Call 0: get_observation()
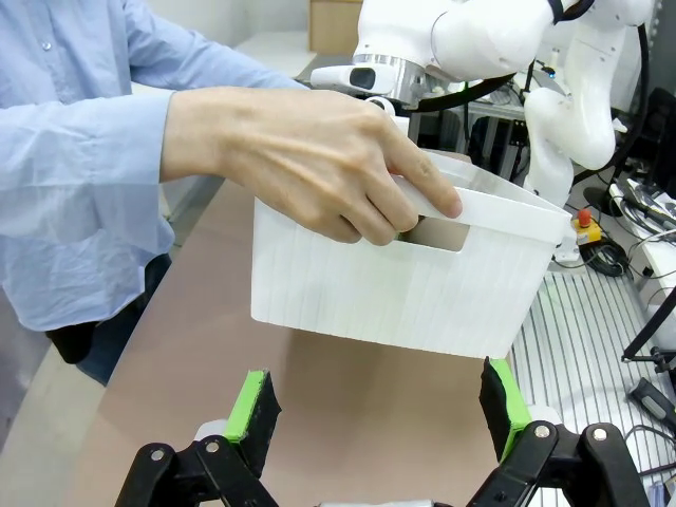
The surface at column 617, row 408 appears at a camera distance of 59.0cm.
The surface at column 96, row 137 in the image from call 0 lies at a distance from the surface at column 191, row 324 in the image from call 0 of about 42.4cm.
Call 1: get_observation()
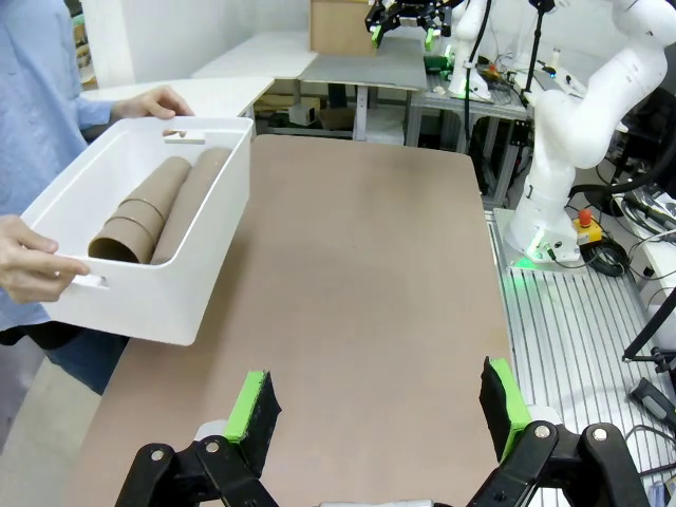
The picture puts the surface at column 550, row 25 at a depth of 239.4cm.
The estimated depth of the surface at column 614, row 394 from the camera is 61.3cm.
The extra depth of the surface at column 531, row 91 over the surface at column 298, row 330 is 127.8cm.
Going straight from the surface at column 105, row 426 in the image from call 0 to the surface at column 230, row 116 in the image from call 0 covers 47.2cm.
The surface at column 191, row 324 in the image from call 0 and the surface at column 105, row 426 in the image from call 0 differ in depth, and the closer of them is the surface at column 105, row 426 in the image from call 0.
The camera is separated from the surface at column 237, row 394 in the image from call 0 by 49.1cm.
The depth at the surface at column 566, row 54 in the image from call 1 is 251.3cm.
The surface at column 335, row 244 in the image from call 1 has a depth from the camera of 71.4cm.
